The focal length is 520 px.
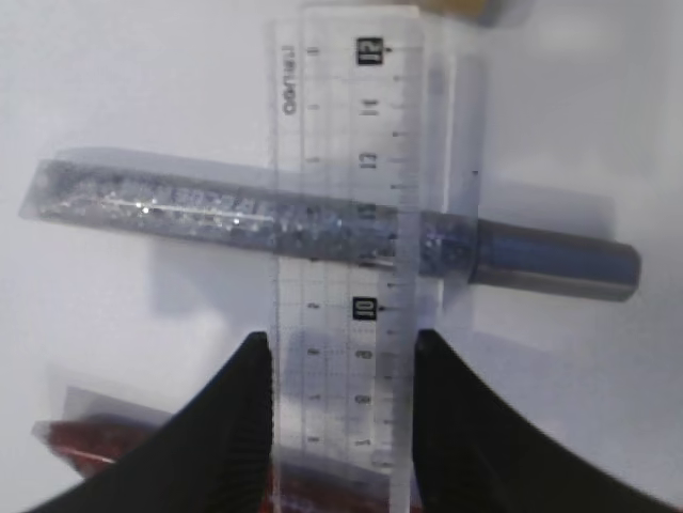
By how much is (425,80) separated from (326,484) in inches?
3.60

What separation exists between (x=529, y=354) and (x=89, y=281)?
10.6 cm

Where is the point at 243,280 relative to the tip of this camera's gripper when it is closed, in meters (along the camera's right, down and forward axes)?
(-0.022, -0.015, 0.002)

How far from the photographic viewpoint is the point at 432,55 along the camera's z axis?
0.11 m

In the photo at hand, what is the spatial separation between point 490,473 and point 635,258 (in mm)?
61

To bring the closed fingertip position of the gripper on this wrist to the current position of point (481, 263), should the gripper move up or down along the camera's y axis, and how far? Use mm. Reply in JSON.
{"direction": "up", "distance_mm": 20}

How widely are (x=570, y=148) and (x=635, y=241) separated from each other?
0.03m

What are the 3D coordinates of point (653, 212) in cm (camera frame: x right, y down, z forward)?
(6.5, -0.5, 11.2)

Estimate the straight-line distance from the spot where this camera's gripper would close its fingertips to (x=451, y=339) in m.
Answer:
0.03

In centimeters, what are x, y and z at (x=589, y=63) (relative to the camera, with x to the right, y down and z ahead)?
(5.0, -3.5, 10.8)

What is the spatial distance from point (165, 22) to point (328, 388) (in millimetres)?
87

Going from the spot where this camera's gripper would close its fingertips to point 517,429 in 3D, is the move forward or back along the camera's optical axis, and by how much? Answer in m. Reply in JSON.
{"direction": "back", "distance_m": 0.042}

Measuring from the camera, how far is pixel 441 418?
9.2cm

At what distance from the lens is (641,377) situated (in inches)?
4.65

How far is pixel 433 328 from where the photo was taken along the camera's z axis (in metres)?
0.12

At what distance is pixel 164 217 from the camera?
0.11 metres

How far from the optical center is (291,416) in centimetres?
11.6

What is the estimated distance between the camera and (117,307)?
12.9 cm

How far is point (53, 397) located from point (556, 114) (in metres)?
0.14

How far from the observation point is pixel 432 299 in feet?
0.39

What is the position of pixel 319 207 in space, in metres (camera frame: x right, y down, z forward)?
(-0.005, -0.006, 0.105)

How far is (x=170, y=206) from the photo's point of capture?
110mm
